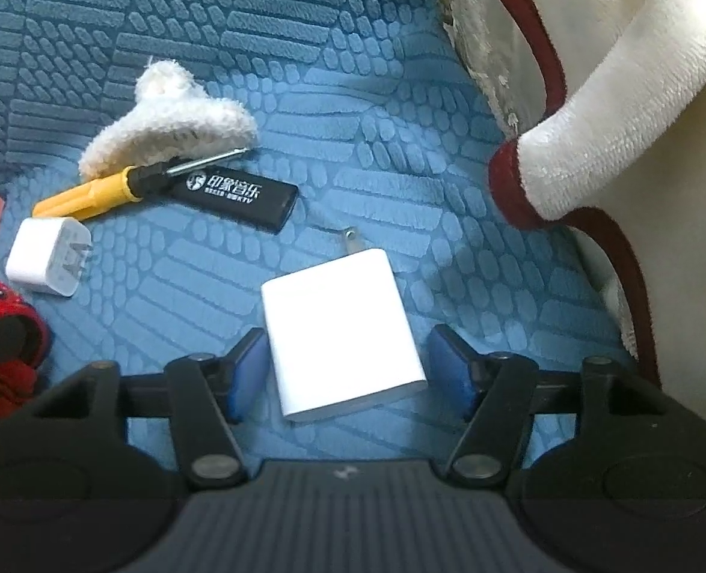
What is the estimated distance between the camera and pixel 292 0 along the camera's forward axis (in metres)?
0.20

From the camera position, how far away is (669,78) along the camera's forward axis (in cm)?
6.8

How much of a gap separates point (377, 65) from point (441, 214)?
10.0 centimetres

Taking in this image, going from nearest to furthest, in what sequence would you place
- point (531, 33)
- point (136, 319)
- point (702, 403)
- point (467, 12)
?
1. point (702, 403)
2. point (531, 33)
3. point (467, 12)
4. point (136, 319)

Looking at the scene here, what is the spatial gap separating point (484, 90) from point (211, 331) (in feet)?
0.56

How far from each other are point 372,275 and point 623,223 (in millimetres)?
82

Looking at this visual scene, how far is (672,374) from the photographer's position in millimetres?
117

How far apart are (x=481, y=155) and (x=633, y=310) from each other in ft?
0.32

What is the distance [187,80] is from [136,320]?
13.2 cm

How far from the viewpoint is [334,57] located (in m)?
0.23

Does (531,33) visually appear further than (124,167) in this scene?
No

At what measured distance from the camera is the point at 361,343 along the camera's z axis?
0.439 feet

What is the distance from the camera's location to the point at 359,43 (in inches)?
8.85

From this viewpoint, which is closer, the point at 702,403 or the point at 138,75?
the point at 702,403

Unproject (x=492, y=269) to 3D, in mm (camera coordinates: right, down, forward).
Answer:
(56, -6, 173)

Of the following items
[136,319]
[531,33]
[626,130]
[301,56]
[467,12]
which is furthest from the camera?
[301,56]

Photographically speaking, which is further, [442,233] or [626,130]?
[442,233]

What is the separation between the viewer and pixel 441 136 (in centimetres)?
20.0

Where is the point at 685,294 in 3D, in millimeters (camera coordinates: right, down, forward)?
(95, 6, 102)

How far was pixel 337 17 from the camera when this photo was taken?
0.710ft

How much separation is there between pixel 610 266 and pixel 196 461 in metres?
0.15

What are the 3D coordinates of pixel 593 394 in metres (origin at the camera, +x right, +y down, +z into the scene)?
(0.046, 0.022, 0.075)

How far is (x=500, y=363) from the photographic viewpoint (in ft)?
0.32
